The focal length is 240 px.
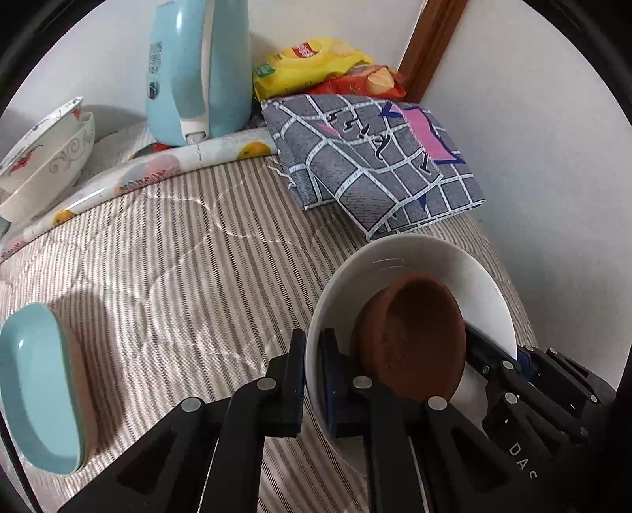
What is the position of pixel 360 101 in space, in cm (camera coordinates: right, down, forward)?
(5.8, -20.6, 23.1)

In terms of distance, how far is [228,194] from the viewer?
22.7 cm

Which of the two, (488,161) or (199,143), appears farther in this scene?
(488,161)

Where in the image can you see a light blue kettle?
(198,71)

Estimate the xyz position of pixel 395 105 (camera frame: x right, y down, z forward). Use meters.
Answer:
(0.108, -0.220, 0.246)

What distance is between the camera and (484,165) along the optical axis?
0.348 m

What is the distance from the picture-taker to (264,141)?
0.238 meters

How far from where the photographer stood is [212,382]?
0.504 ft

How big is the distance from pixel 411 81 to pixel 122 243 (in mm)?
605

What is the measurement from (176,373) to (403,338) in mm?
159

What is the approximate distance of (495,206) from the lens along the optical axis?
35.9 centimetres

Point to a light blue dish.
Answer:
(40, 387)

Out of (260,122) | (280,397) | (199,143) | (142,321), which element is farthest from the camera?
(260,122)

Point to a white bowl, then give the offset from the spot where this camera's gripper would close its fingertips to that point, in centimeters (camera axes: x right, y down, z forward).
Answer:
(435, 257), offset (7.0, -4.5, -0.5)

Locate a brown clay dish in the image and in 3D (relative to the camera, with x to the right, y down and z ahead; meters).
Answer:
(415, 336), at (0.059, 0.035, 0.128)

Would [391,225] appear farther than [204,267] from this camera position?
Yes

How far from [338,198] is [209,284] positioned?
0.128 metres

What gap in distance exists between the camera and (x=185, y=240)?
0.197 m

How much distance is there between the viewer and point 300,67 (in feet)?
0.811

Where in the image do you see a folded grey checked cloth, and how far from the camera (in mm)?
(375, 158), 238 mm

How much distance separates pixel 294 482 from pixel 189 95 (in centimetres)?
32.9

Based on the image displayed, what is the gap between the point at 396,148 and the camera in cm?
25.6
